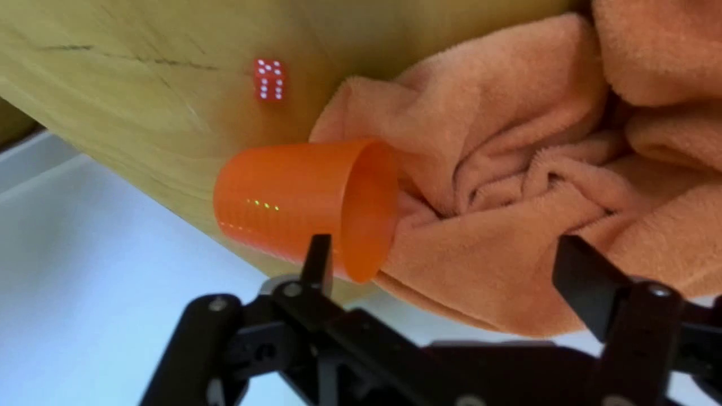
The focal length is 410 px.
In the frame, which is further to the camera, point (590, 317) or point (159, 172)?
point (159, 172)

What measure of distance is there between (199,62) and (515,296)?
0.683 ft

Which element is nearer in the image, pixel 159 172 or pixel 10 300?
pixel 159 172

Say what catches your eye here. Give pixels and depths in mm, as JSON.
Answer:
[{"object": "towel", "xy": [508, 113], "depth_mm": 234}, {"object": "red die", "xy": [269, 79], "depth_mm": 200}, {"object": "orange cup", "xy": [282, 191], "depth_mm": 198}]

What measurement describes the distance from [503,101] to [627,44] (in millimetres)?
59

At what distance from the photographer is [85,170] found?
0.98 meters

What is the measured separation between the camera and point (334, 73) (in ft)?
0.73

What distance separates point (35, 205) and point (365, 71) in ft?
3.39

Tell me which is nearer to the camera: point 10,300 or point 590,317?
point 590,317

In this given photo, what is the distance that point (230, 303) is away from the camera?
0.11 m

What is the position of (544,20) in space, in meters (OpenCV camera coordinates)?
(0.094, -0.097, 0.216)

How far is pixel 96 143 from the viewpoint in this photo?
0.743 ft

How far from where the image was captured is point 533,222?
0.729ft

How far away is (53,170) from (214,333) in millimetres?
1173

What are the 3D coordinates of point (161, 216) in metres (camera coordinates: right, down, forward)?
(-0.410, 0.025, 0.839)

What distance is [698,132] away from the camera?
0.631ft

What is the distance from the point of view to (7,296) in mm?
788

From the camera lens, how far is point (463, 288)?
0.25m
